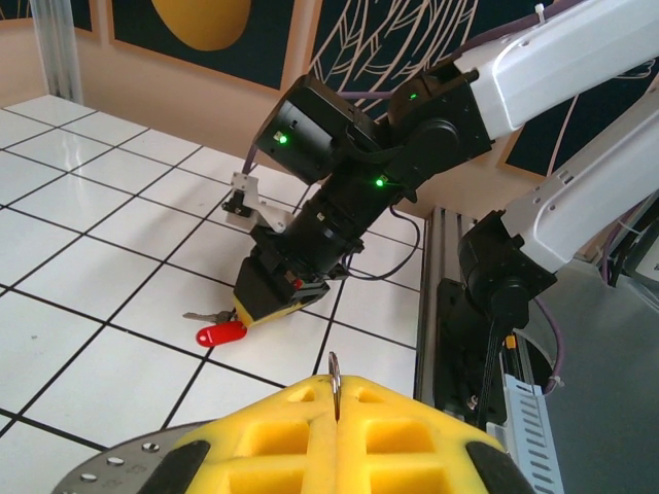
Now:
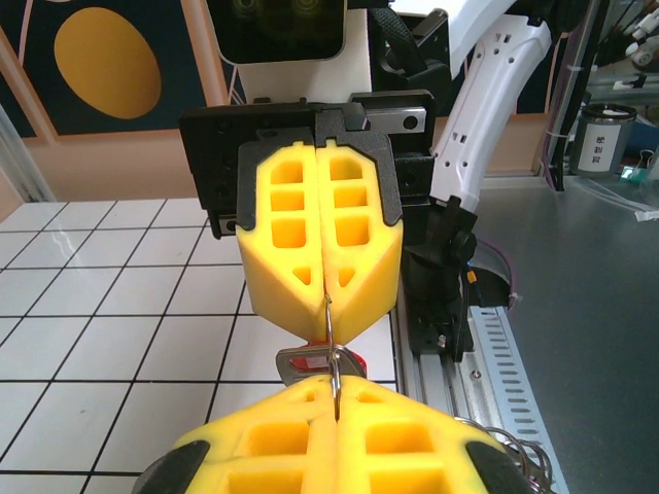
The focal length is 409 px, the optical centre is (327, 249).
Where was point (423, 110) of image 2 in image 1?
moved
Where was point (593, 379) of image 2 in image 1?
out of view
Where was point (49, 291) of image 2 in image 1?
[44, 191]
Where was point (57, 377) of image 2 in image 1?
[18, 286]
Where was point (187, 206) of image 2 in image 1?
[223, 160]
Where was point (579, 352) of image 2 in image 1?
[621, 470]
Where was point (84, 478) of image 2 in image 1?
[8, 419]
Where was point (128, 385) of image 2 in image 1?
[98, 325]
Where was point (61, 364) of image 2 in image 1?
[28, 274]
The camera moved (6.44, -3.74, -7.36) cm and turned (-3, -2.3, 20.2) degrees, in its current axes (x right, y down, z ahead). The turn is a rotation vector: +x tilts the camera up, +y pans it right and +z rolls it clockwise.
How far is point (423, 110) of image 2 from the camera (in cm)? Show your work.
In image 1: it moved, so can't triangulate
Depth by eye ~ 16.5 cm
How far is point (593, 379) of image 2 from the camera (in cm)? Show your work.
In image 1: out of view, so can't triangulate
Depth by eye ~ 42.8 cm
